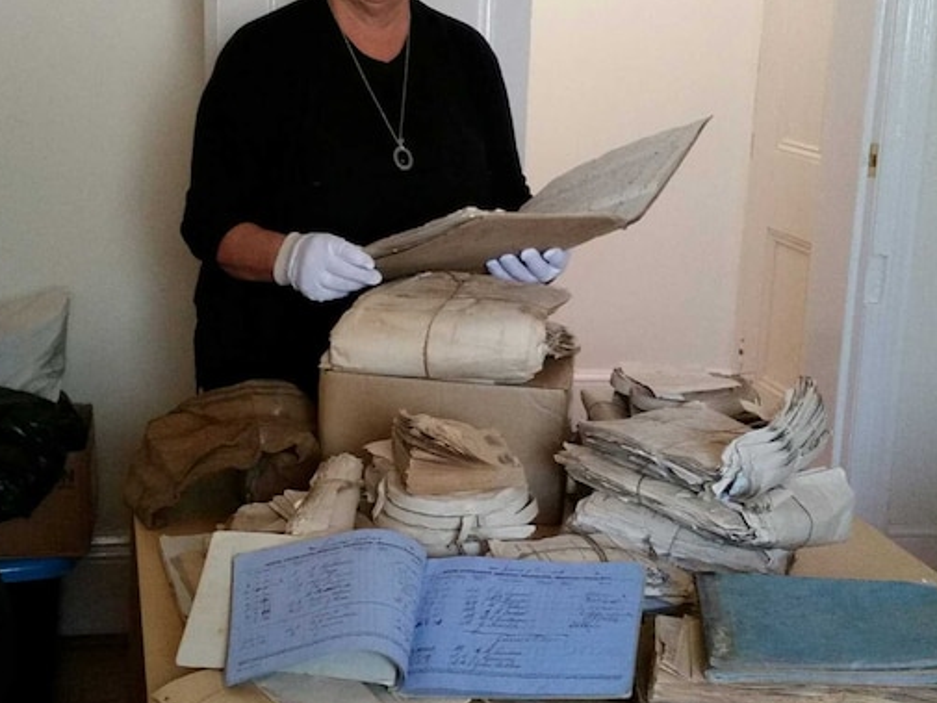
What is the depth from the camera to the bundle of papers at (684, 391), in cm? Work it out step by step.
Edges: (611, 388), (760, 398)
Real size parallel to the image plane: about 17.7 cm
Size in the image = sqrt((760 - 611)^2 + (398 - 388)^2) = 149 px
Focal length: about 1270 px
Depth = focal length * real size / size in the image = 1270 * 17.7 / 149 = 150.9 cm
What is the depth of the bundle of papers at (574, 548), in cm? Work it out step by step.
Edges: (493, 540), (688, 606)
Real size parallel to the image plane: about 19.9 cm
Size in the image = sqrt((688 - 493)^2 + (606 - 540)^2) = 206 px
Depth = focal length * real size / size in the image = 1270 * 19.9 / 206 = 122.7 cm
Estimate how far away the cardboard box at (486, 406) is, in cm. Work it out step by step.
Edges: (318, 433), (569, 433)
Real size parallel to the image plane: about 28.0 cm
Size in the image = 569 - 318 = 251 px
Depth = focal length * real size / size in the image = 1270 * 28.0 / 251 = 141.7 cm
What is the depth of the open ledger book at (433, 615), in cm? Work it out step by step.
Edges: (229, 602), (638, 628)
Real size parallel to the image plane: about 35.3 cm
Size in the image = sqrt((638 - 229)^2 + (628 - 602)^2) = 410 px
Depth = focal length * real size / size in the image = 1270 * 35.3 / 410 = 109.3 cm
